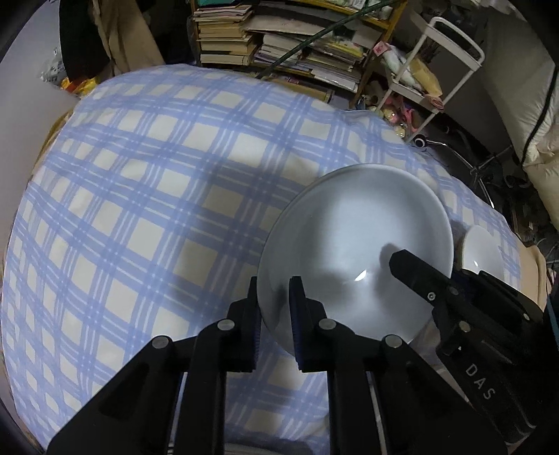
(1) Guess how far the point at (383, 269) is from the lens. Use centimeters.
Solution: The depth is 13.9 cm.
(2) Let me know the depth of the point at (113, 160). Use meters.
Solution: Looks like 0.170 m.
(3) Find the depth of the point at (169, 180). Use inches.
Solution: Estimated at 6.7 in.
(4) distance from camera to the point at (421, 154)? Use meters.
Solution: Close to 0.246 m.
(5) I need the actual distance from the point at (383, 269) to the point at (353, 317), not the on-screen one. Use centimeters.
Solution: ~4.0 cm
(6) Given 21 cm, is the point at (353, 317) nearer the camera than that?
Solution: Yes
